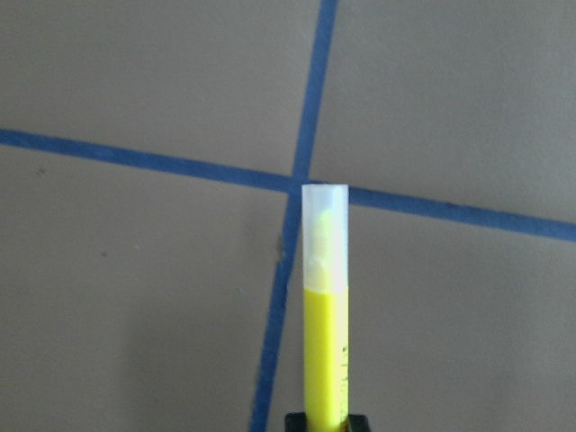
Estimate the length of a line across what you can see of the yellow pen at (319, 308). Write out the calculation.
Real size ≈ 1.7 cm
Endpoints: (303, 308), (348, 308)
Size in the image = 348 - 303 = 45 px
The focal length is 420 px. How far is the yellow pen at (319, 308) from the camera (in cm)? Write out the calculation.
Depth = focal length · real size / size in the image = 420 · 1.7 / 45 = 15.9 cm
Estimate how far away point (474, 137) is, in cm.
24.2
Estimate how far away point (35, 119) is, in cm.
26.3
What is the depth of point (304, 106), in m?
0.25
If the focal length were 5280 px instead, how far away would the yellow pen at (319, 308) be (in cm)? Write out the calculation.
Depth = focal length · real size / size in the image = 5280 · 1.7 / 45 = 199.5 cm
